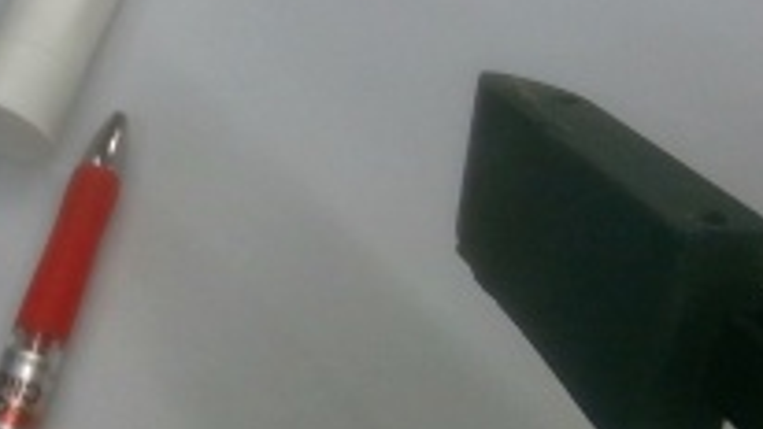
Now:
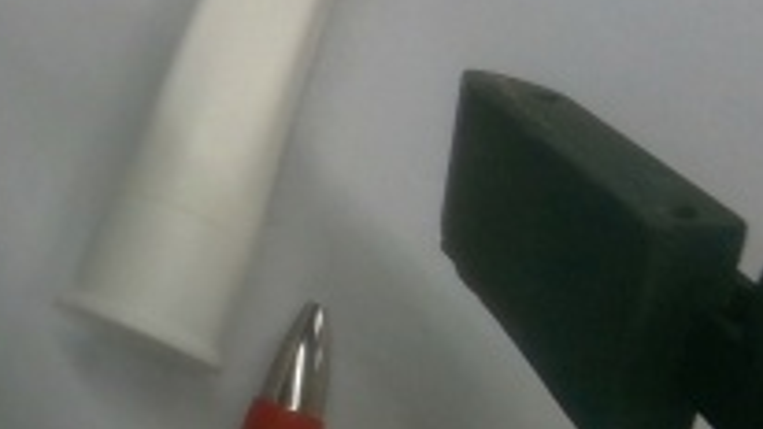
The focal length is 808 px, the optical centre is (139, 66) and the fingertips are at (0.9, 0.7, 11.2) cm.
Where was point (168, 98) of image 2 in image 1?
out of view
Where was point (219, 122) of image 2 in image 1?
out of view
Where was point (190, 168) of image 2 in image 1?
[34, 18]
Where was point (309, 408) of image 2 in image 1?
[110, 166]
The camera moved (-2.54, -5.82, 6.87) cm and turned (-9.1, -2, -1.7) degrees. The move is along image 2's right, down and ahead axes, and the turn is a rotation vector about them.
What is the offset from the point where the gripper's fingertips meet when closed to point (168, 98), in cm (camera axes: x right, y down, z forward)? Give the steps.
Same point in image 1: out of view, so can't triangulate
Depth by eye ≈ 13.0 cm
Right of the camera = (x - centre x) * depth / focal length = (168 - 139) * 13.0 / 808 = 0.5 cm
Down from the camera = (y - centre y) * depth / focal length = (98 - 66) * 13.0 / 808 = 0.5 cm
From the fingertips = (right, down, depth) - fingertips = (0.5, 0.5, 13.0) - (0.9, 0.7, 11.2) = (-0.4, -0.2, 1.8) cm
Between the fingers? no
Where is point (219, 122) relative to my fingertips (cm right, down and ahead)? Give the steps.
Same point in image 1: out of view, so can't triangulate
Depth by eye ≈ 12.5 cm
Right of the camera = (x - centre x) * depth / focal length = (219 - 139) * 12.5 / 808 = 1.2 cm
Down from the camera = (y - centre y) * depth / focal length = (122 - 66) * 12.5 / 808 = 0.9 cm
From the fingertips = (right, down, depth) - fingertips = (1.2, 0.9, 12.5) - (0.9, 0.7, 11.2) = (0.3, 0.2, 1.3) cm
Between the fingers? maybe
